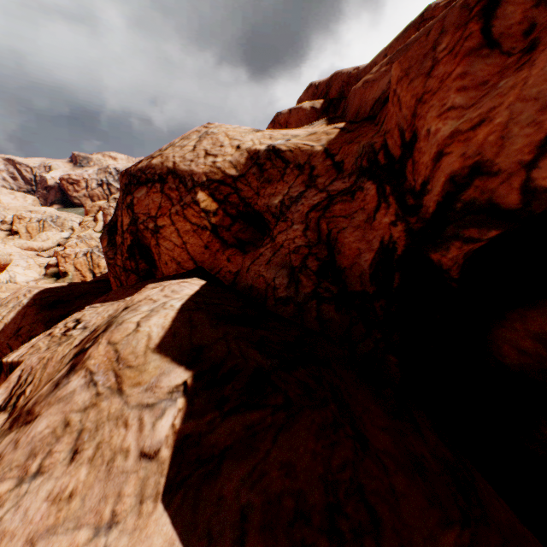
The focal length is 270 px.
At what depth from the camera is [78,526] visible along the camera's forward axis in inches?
153

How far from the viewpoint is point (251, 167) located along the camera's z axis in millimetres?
10555

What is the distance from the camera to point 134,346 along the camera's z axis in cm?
641

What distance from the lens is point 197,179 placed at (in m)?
10.7

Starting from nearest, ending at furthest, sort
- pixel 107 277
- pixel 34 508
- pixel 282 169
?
pixel 34 508, pixel 282 169, pixel 107 277

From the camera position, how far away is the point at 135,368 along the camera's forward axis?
232 inches

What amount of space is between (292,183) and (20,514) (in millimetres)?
9861

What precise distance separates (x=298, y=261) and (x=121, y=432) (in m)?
6.05

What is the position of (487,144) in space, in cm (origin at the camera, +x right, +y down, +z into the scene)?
(379, -229, 484)

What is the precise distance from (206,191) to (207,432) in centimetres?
843

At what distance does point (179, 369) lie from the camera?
557cm

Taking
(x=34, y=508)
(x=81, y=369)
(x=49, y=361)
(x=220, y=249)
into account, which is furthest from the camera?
(x=220, y=249)

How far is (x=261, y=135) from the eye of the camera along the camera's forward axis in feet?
38.4

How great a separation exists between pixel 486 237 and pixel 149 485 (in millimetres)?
7162

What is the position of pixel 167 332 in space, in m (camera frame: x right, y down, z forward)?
(-2.52, 1.40, 6.46)

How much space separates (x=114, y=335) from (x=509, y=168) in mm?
9052

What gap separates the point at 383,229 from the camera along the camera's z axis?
7137 mm

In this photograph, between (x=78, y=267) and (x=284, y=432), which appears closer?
(x=284, y=432)

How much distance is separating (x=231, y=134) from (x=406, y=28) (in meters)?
13.0

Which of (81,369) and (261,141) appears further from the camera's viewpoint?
(261,141)

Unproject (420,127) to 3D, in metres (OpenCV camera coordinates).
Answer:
(3.11, -3.08, 5.77)

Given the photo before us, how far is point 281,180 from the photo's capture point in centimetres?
991

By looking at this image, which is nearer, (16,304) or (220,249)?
(220,249)
